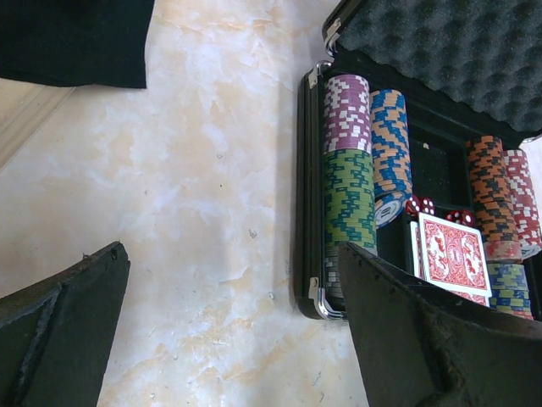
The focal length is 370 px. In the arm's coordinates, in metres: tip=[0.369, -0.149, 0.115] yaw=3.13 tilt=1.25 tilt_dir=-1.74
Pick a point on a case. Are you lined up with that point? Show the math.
Case: at (451, 51)
Spot straight below the gripper: (166, 281)
Error right in the image ≈ 0.220 m
Error up in the image ≈ 0.203 m
Image right, in the arm's axes = (cos(yaw), sin(yaw)) = (cos(3.13), sin(3.13)) = (-1.000, 0.012)
Image up, in the arm's axes = (-sin(yaw), cos(yaw)) = (-0.012, -1.000)
Move = error right × image right + error up × image up = 0.220 × (-1.000, 0.012) + 0.203 × (-0.012, -1.000) = (-0.222, -0.200) m
Goal = tip + move = (0.369, -0.149) + (-0.222, -0.200) = (0.147, -0.349) m
Distance to move = √((-0.222)² + (-0.200)²) = 0.299 m
Lined up (within 0.02 m)? 0.299 ≥ 0.02, so no
